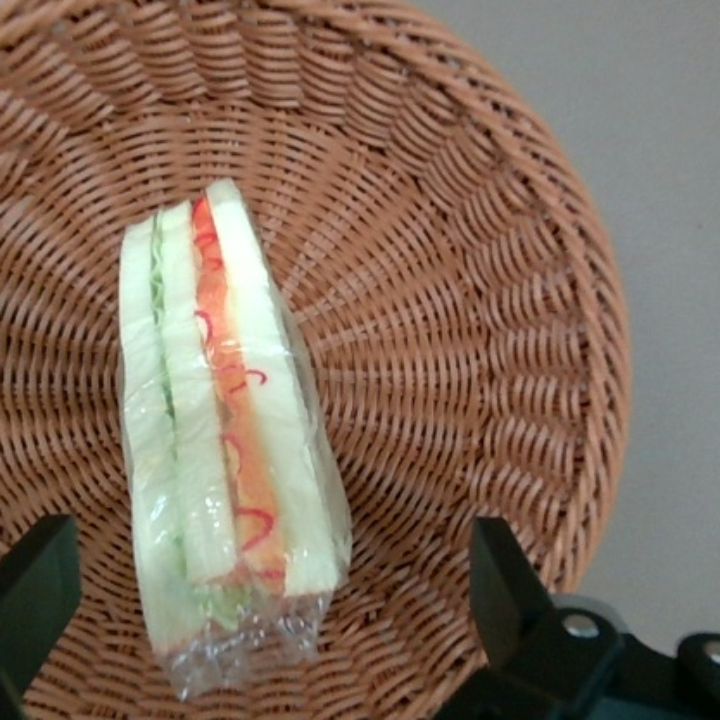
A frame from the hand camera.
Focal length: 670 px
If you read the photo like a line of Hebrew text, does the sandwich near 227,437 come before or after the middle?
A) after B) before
A
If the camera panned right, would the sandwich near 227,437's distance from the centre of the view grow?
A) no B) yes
B
